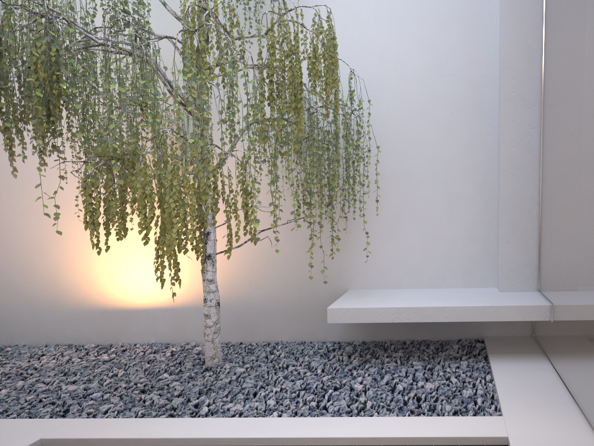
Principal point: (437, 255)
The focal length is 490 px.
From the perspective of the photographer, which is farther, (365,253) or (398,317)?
(365,253)

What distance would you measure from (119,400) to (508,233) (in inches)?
104

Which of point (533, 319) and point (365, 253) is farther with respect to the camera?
point (365, 253)

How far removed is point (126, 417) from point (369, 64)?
277cm

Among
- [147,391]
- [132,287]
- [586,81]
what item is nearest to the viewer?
[586,81]

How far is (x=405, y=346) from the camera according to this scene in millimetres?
3673

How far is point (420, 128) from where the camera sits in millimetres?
3710

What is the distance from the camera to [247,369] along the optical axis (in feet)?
10.7

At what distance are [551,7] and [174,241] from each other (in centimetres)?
263

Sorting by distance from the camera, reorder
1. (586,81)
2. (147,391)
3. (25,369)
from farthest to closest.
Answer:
(25,369)
(147,391)
(586,81)

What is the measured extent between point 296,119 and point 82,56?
1569mm

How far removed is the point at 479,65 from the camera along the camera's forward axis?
365cm

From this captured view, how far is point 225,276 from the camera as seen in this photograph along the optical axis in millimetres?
3882

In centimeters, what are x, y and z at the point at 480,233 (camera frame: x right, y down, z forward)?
(35, -18, 377)

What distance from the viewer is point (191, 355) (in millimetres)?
3610

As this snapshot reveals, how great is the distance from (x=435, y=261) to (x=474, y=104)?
1221 mm

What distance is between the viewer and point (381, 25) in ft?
12.0

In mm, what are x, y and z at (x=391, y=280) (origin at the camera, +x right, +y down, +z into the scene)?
(-330, 190, 3836)

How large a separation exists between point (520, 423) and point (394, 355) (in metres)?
1.35

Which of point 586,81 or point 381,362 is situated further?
point 381,362

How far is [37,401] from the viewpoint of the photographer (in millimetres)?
2773

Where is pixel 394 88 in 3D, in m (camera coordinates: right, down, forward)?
(-0.33, -1.26, 3.69)

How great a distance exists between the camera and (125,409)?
8.79ft
